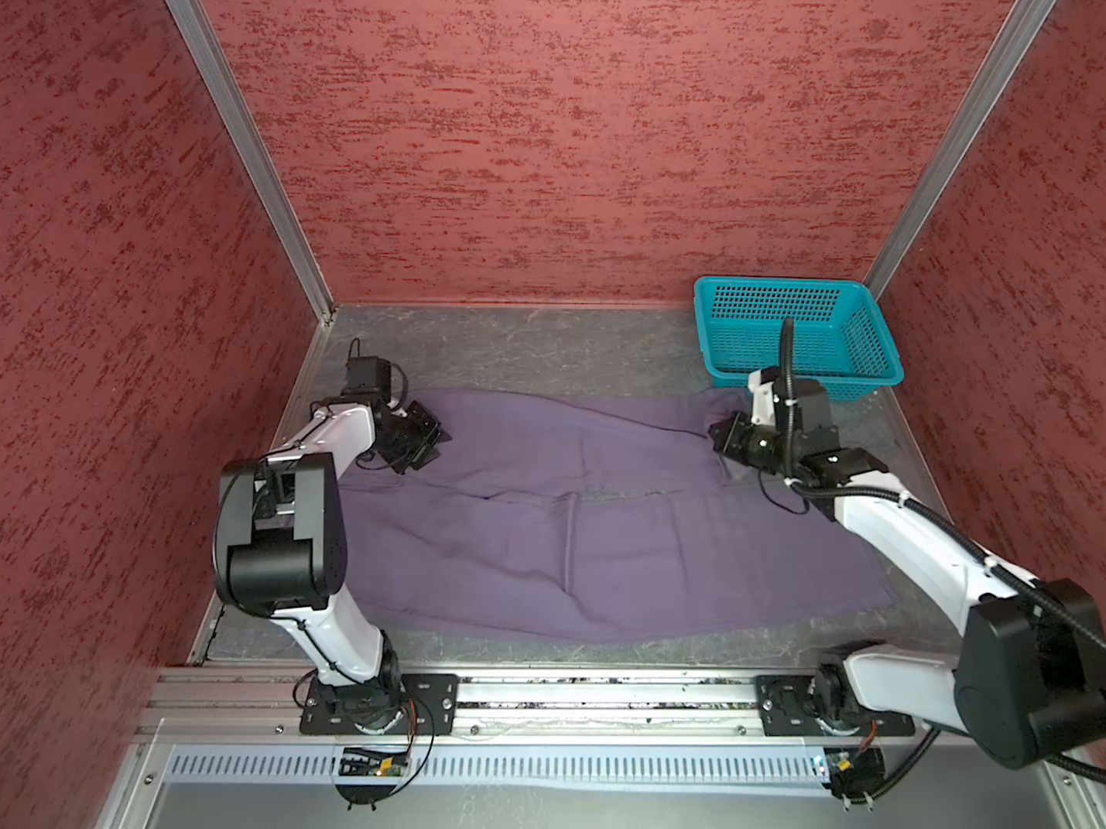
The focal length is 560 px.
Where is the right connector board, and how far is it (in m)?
(856, 775), 0.717 m
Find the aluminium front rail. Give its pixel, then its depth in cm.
(186, 704), 76.4 cm
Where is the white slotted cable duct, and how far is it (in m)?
(180, 765), 0.715 m
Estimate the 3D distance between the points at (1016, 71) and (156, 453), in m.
1.364
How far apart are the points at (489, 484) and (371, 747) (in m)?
0.392
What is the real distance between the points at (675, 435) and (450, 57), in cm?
73.5
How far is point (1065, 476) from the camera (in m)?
0.759
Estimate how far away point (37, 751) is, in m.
0.596
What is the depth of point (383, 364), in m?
0.821
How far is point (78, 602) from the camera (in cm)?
64.1
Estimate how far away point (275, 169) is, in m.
1.016
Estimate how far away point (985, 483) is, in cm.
91.2
